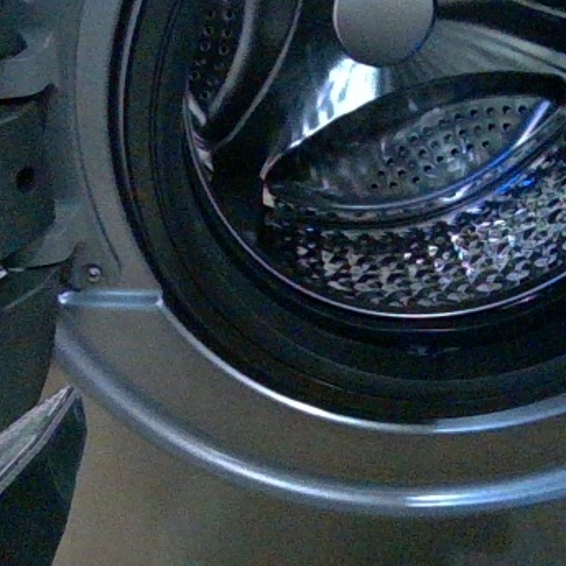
| the dark gasket @ (155, 267) horizontal side vs hand | Left. |
